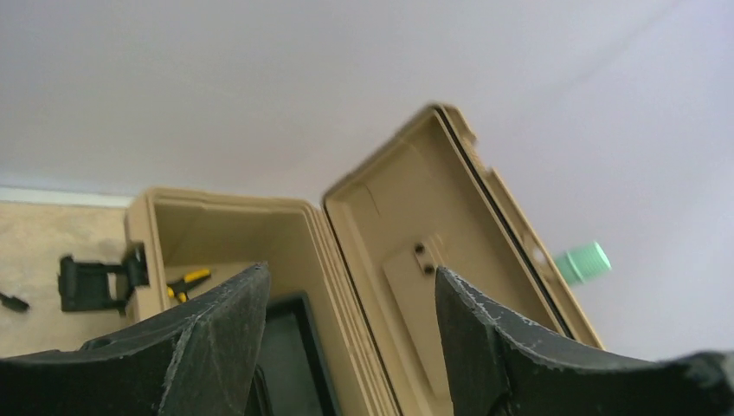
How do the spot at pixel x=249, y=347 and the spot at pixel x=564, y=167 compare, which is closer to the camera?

The spot at pixel x=249, y=347.

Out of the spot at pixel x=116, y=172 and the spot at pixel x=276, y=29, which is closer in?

The spot at pixel x=276, y=29.

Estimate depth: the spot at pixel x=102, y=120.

17.7 inches.

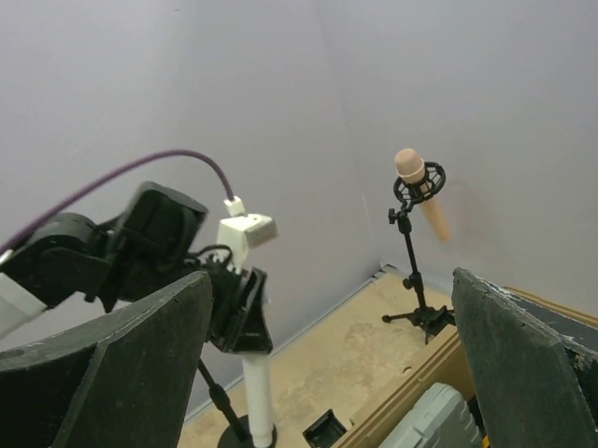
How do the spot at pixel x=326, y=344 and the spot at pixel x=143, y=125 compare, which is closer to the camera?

The spot at pixel x=143, y=125.

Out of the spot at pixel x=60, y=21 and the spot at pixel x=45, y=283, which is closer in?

The spot at pixel x=45, y=283.

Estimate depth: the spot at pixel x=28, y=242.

14.6 inches.

